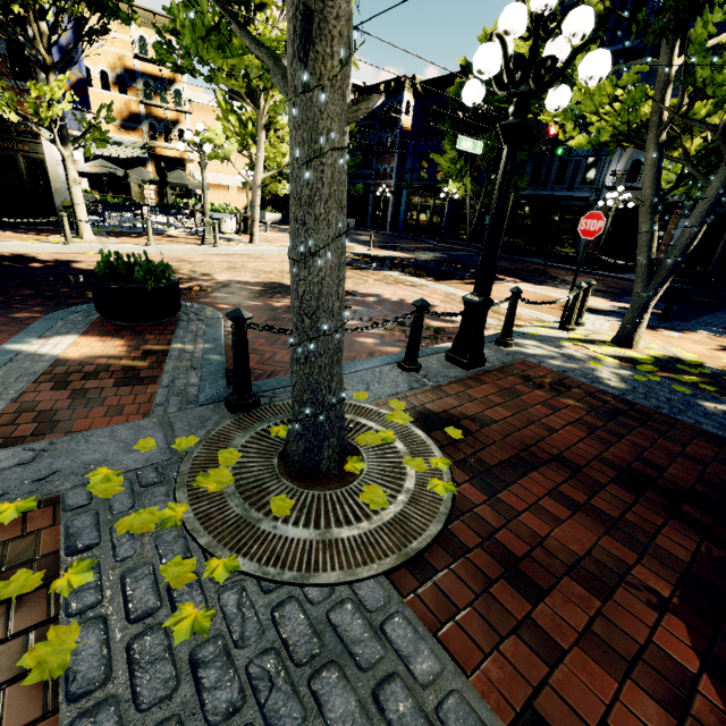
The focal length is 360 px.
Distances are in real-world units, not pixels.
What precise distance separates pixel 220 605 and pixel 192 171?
113 ft

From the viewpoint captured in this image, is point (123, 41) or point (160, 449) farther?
point (123, 41)

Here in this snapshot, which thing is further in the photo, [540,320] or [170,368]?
[540,320]

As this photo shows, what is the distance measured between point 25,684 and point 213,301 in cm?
611

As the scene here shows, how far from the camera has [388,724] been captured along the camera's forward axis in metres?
1.31

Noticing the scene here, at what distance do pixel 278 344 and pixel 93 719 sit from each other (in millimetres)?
4082

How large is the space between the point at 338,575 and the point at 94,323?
4.77 metres

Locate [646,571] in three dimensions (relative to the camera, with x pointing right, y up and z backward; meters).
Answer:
(1.59, -1.17, -2.04)

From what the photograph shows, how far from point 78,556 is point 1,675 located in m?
0.48

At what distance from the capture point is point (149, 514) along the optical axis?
79.8 inches

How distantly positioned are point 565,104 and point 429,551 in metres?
4.54

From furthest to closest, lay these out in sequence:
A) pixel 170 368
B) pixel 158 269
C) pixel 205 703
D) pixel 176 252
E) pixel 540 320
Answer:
pixel 176 252
pixel 540 320
pixel 158 269
pixel 170 368
pixel 205 703

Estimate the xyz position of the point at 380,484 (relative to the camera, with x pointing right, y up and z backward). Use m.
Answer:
(0.12, -0.81, -2.43)

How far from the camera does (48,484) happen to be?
217 centimetres

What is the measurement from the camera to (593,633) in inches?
67.1

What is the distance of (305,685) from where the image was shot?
1.39 meters

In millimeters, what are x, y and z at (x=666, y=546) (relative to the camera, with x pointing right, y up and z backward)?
(1858, -1122, -2223)

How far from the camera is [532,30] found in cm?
332

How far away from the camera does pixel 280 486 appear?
233cm

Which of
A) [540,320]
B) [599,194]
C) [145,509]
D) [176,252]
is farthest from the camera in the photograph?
[599,194]

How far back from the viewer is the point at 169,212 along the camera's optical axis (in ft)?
48.4

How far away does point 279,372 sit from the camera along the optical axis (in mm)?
4211

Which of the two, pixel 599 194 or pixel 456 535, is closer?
pixel 456 535
